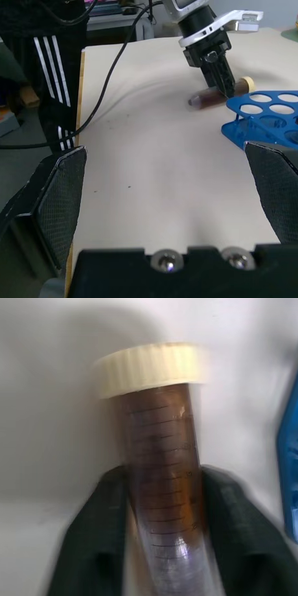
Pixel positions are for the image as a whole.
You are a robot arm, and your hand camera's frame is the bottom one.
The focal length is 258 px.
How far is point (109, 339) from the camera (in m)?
0.093
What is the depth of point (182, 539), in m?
0.086
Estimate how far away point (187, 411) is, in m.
0.083
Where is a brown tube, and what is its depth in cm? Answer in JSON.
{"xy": [162, 508], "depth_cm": 8.4}
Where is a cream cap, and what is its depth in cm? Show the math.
Position in the image: (149, 368)
Endpoints: (146, 345), (153, 387)
Apparent size = √((153 − 146)² + (387 − 345)²) = 43 px
Physical size ≈ 1.2 cm
Depth = focal length × physical size ÷ apparent size = 258 × 1.2 ÷ 43 = 7.2 cm
